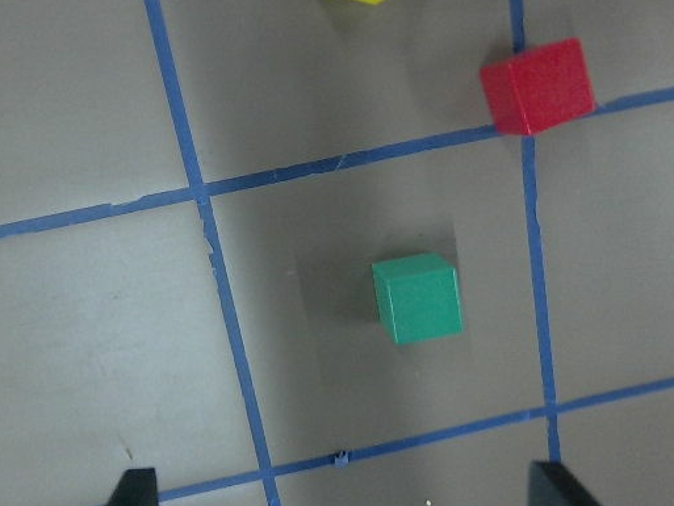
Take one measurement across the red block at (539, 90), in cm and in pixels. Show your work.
Actual size: about 5.5 cm
Opposite edges: (528, 52), (551, 127)
Size in pixels = sqrt((551 - 528)^2 + (127 - 52)^2) = 78 px
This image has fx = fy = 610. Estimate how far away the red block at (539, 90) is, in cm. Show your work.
Depth = focal length * actual size / size in pixels = 610 * 5.5 / 78 = 43.0 cm
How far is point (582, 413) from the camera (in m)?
0.532
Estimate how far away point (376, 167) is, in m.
0.478
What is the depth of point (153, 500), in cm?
14.0
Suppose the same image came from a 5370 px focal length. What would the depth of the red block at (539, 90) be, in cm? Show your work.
Depth = focal length * actual size / size in pixels = 5370 * 5.5 / 78 = 378.7 cm
